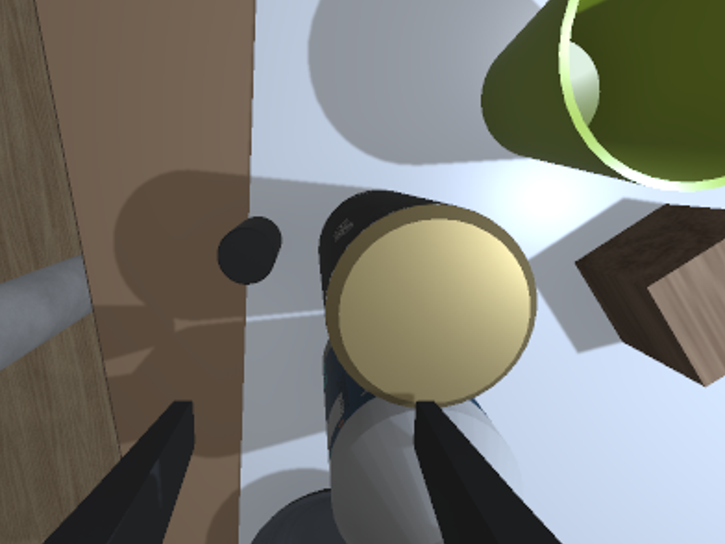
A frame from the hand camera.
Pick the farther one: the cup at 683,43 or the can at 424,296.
the cup
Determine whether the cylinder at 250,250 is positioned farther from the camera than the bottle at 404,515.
yes
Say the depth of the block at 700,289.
about 225mm
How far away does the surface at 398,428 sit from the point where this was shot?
about 156mm
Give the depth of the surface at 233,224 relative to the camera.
about 252mm
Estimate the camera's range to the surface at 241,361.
about 269mm
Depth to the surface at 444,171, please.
about 258mm
